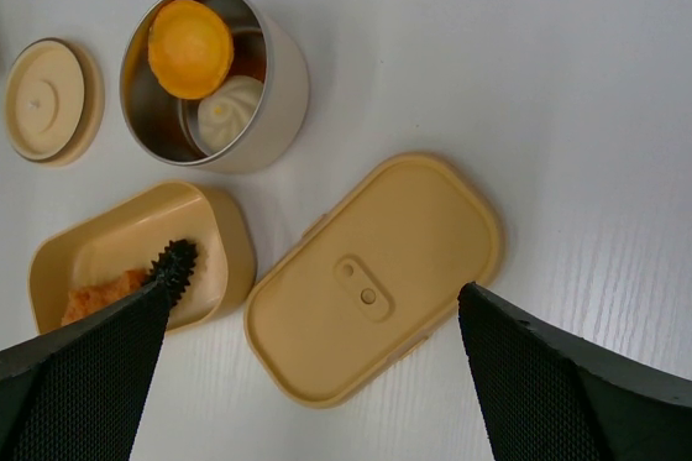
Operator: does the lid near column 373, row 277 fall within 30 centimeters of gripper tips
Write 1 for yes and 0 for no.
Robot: 1
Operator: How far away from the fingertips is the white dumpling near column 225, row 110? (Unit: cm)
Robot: 20
